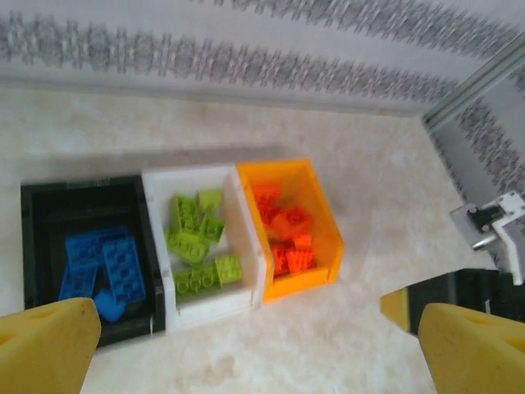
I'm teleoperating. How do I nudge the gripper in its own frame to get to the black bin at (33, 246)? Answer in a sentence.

It's 21.8 centimeters left, 10.4 centimeters down and 18.6 centimeters forward in the gripper's frame.

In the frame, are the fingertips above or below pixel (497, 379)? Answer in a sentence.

The fingertips appear above pixel (497, 379) in the frame.

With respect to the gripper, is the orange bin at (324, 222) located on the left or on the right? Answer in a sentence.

Aligning the TCP with the orange bin at (324, 222) requires a shift to the right.

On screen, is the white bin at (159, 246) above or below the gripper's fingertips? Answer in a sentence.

The white bin at (159, 246) appears above the gripper's fingertips in the picture.

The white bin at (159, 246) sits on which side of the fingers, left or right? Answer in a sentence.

The side of the gripper that the white bin at (159, 246) is on is the left.

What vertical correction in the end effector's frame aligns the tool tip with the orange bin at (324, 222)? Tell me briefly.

You'd move 15.7 centimeters down.

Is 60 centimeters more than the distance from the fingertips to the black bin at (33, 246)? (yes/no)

yes

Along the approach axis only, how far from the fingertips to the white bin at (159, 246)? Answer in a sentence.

Looking down the gripper's axis, the fingertips are behind the white bin at (159, 246) by 22.1 centimeters.

